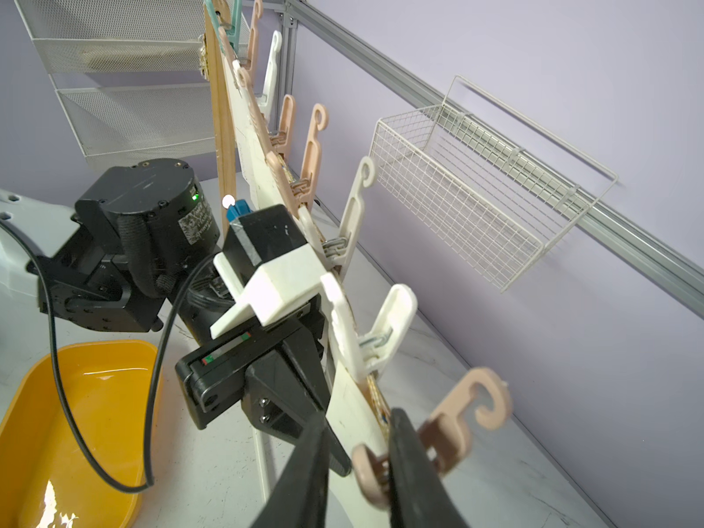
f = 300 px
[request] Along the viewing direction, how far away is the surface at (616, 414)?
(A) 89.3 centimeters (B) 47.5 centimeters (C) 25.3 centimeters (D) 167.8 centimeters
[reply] B
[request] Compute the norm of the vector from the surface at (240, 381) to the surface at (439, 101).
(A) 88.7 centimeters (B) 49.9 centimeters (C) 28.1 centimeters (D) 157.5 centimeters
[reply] B
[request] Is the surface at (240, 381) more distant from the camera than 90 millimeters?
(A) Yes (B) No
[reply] A
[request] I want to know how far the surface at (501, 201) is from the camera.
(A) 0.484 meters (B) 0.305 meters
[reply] A
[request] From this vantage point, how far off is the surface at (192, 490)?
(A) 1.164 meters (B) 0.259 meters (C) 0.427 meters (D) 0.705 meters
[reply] C
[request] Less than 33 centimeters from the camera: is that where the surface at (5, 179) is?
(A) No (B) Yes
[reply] A
